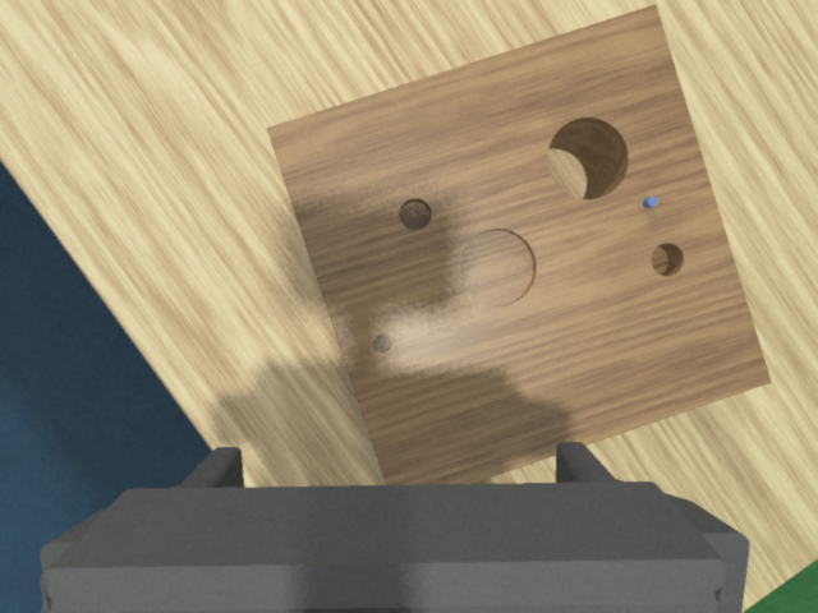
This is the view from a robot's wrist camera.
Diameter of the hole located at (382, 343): 0.9 centimeters
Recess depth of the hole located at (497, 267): 0.6 centimeters
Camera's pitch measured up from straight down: 2°
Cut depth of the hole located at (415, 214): 1.0 centimeters
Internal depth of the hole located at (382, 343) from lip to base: 0.5 centimeters
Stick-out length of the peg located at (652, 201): 0.6 centimeters
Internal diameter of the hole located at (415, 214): 1.7 centimeters
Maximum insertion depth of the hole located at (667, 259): 1.5 centimeters
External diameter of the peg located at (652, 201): 0.5 centimeters
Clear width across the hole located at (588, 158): 4.4 centimeters
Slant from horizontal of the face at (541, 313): 0°
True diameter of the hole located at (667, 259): 1.8 centimeters
